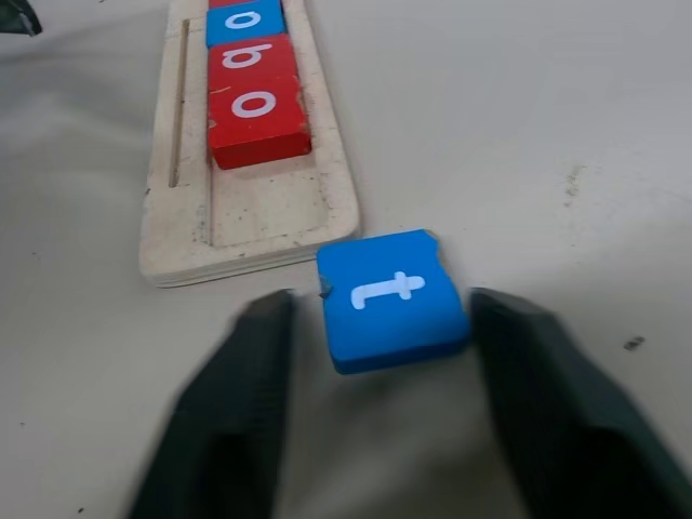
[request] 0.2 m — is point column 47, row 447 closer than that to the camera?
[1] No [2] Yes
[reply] [2] Yes
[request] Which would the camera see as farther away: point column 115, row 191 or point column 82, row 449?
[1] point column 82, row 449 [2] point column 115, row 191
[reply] [2] point column 115, row 191
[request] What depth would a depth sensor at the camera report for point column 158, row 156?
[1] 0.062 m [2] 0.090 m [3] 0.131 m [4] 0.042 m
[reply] [3] 0.131 m
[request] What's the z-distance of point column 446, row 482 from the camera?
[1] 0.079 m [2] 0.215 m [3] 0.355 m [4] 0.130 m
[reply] [1] 0.079 m
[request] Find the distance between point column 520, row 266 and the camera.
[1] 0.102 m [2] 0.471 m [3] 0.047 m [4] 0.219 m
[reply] [1] 0.102 m
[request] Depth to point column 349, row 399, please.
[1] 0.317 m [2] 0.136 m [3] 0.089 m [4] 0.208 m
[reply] [3] 0.089 m
